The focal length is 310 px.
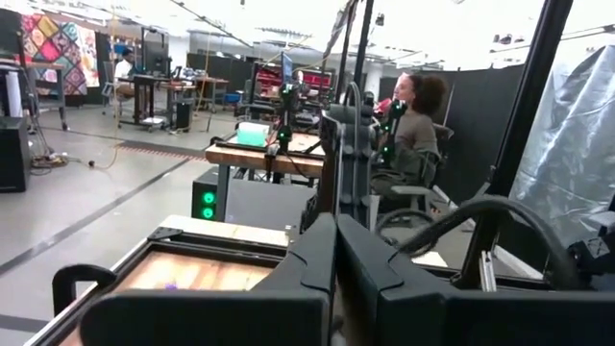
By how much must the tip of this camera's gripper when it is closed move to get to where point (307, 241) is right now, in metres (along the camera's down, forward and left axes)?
(-0.002, -0.030, 0.011)

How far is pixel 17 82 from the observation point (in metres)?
3.353

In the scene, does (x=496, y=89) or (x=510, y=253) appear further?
(x=496, y=89)

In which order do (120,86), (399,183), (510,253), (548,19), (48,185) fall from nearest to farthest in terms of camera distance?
(548,19)
(399,183)
(510,253)
(48,185)
(120,86)

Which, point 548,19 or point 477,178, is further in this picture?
point 477,178

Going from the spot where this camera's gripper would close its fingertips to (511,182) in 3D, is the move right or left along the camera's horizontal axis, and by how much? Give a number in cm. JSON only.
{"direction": "right", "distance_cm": 40.3}

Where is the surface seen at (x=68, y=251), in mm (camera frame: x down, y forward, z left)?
(502, 2037, 1594)

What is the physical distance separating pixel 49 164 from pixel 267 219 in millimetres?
3194

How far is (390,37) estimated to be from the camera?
488.7 cm

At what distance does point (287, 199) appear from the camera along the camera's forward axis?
5.343 ft

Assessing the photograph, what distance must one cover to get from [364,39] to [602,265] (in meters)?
1.353

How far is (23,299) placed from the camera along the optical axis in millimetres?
1600

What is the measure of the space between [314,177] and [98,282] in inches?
48.77

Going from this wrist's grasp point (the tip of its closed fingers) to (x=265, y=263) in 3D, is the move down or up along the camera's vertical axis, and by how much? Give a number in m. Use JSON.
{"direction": "down", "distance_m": 0.180}

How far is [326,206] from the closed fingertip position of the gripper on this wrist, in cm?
49.3

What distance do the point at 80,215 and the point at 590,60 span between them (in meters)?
3.943

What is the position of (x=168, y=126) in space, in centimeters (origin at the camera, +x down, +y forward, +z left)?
(-88.2, 556.7, 252.8)

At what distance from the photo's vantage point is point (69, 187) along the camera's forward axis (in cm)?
295.1

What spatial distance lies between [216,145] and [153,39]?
4.495m

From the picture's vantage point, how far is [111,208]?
2.684 m

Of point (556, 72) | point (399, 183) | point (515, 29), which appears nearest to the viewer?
point (399, 183)

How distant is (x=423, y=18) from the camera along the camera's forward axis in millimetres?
4733

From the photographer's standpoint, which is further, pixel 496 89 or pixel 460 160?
pixel 460 160

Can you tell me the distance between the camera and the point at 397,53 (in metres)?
4.958

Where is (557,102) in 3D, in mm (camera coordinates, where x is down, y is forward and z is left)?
(-544, 2289, -1849)

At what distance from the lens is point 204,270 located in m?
0.657

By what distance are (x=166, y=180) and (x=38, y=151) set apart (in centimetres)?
150.2
